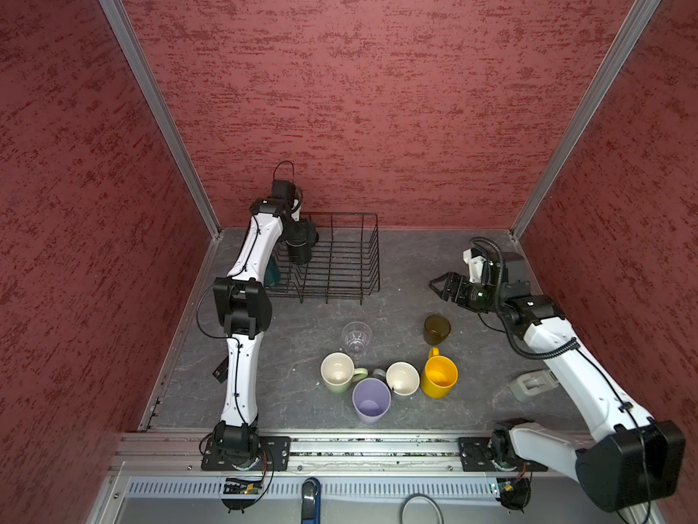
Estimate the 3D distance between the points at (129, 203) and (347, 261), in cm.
65.8
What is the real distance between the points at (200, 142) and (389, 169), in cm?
61.1
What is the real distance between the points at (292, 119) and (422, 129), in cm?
39.0
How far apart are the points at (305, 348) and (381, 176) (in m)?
0.611
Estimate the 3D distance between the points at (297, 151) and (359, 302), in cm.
52.4
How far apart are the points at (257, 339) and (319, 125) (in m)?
0.639
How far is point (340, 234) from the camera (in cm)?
123.0
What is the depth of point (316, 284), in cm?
107.2
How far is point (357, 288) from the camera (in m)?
1.053
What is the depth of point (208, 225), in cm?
122.8
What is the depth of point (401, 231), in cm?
125.0
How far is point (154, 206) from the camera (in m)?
0.903
